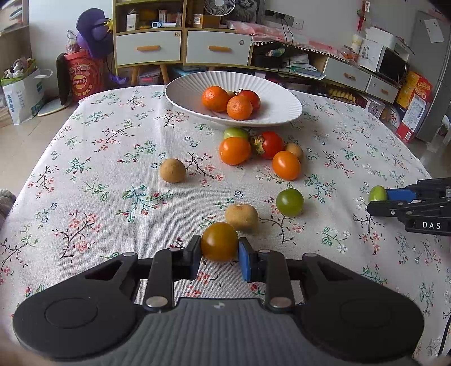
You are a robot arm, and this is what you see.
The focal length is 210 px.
If the wrist camera rolled 180 degrees about its lens axis, on which side of the green tomato at (290, 200) would the large orange mandarin at (215, 98) appear, left or right?
[A] right
[B] left
A
Suppose a bug flipped the camera feed horizontally. Would the green tomato at (290, 200) then show up to the left or right of the large orange mandarin at (215, 98)?
[A] left
[B] right
A
